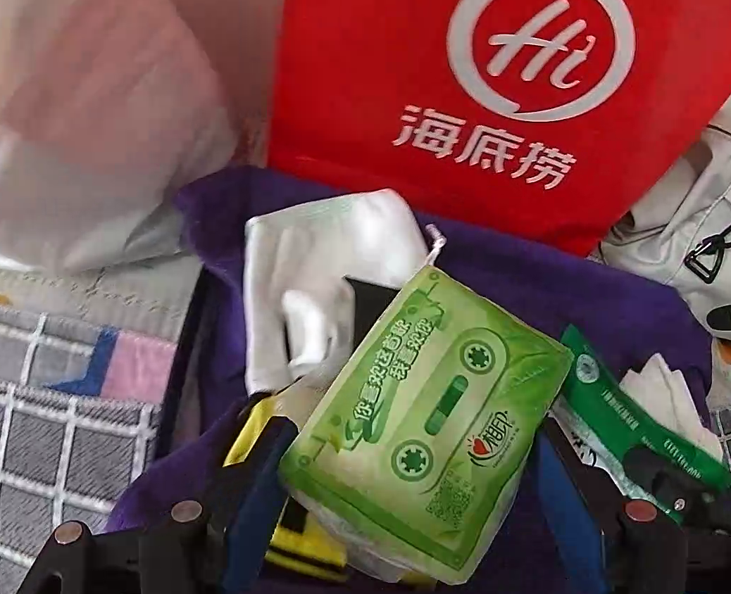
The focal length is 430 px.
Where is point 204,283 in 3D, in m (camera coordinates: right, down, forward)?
(-0.078, -0.007, 0.199)

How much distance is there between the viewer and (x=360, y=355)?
0.112 metres

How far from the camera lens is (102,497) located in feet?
0.528

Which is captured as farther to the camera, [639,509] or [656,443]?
[656,443]

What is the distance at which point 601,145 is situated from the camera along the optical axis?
19.5 cm

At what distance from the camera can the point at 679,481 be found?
0.139 metres

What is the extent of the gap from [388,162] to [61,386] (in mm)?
211

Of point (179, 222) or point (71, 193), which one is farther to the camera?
point (179, 222)

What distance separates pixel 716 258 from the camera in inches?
9.83

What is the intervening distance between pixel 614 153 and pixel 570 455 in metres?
0.182

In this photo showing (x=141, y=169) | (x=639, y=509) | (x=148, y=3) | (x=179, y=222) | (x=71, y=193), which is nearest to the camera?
(x=639, y=509)

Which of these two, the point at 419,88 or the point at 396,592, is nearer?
the point at 396,592

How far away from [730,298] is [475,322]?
30.5 cm

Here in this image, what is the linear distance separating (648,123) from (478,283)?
0.141 meters

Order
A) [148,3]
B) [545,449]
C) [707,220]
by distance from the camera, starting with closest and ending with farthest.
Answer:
[545,449], [148,3], [707,220]

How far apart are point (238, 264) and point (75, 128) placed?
96 millimetres

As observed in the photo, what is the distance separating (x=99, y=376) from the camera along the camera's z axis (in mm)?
191

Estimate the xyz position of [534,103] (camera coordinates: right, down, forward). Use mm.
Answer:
(78, -94, 181)

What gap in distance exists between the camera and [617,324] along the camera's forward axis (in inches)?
10.59

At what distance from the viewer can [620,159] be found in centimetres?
20.1

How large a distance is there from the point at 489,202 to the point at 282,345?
144mm

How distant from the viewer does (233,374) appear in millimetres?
188

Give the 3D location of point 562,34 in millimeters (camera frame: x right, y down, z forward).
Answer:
(80, -115, 147)
